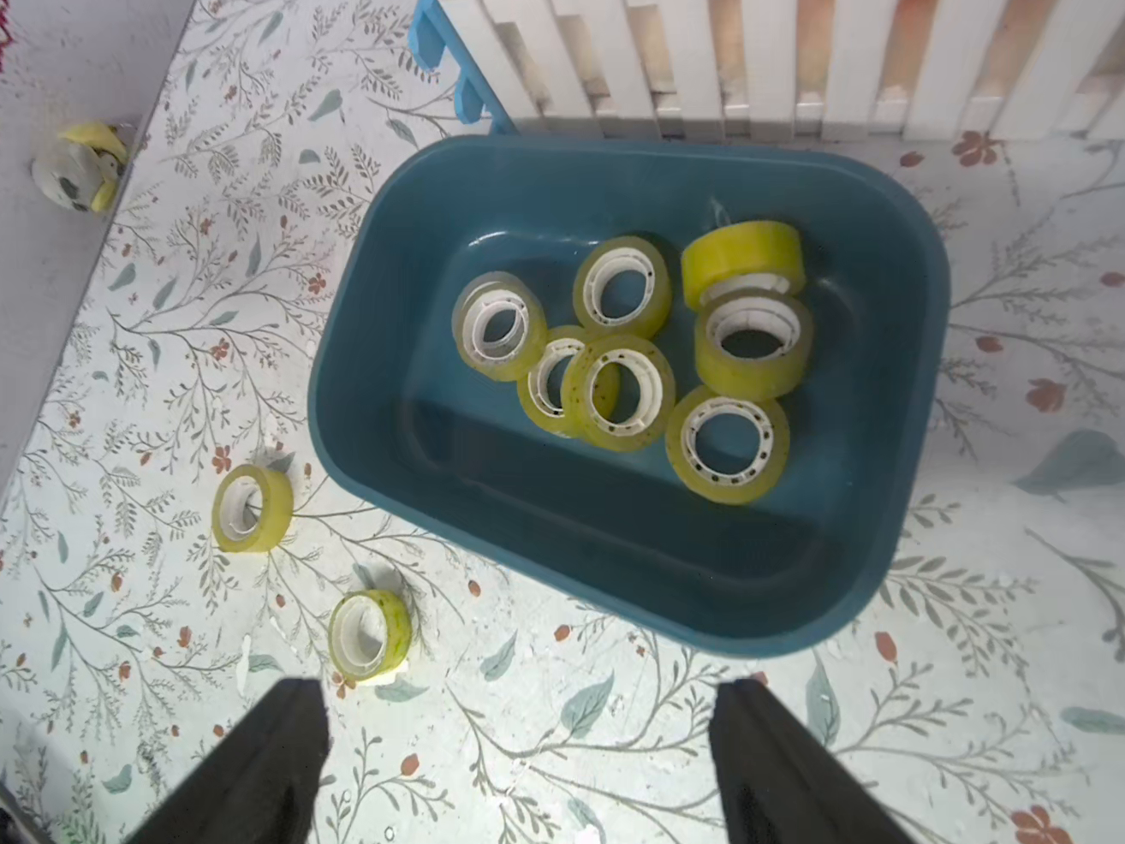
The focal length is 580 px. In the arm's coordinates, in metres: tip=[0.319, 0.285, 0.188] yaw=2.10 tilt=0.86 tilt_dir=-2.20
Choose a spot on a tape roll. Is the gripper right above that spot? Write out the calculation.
Tape roll: at (748, 257)
Spot straight below the gripper: (691, 637)
Gap right in the picture ≈ 0.041 m
Gap up in the picture ≈ 0.132 m
Picture right, in the arm's axes = (cos(yaw), sin(yaw)) = (cos(2.10), sin(2.10)) = (-0.505, 0.863)
Picture up, in the arm's axes = (-sin(yaw), cos(yaw)) = (-0.863, -0.505)
Move = gap right * picture right + gap up * picture up = 0.041 * (-0.505, 0.863) + 0.132 * (-0.863, -0.505) = (-0.135, -0.031) m
Goal = tip + move = (0.319, 0.285) + (-0.135, -0.031) = (0.184, 0.254) m
Length of the move = sqrt((-0.135)^2 + (-0.031)^2) = 0.139 m
Lined up (within 0.02 m)? 0.139 >= 0.02, so no
